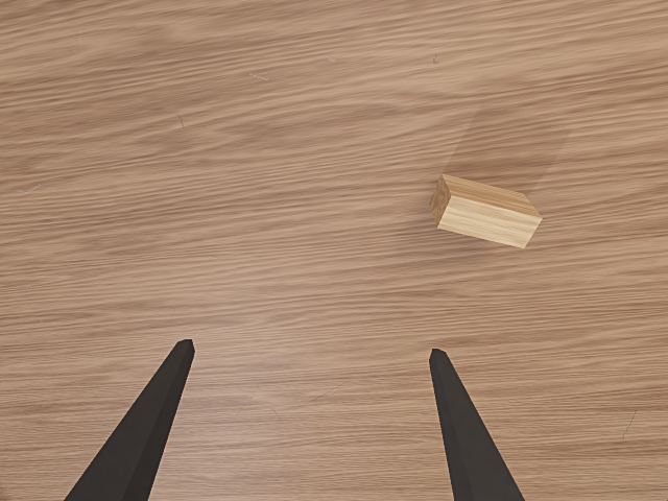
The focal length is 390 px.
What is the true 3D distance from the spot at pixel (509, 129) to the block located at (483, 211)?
4.1 centimetres.
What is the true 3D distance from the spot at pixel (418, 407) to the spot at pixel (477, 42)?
24.8 centimetres.
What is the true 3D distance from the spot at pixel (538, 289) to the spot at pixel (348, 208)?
12.4 centimetres.
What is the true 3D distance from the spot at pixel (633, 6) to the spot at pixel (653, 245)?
12.3 centimetres.
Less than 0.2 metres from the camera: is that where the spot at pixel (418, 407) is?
No.
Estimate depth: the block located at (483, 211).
17.9 centimetres.
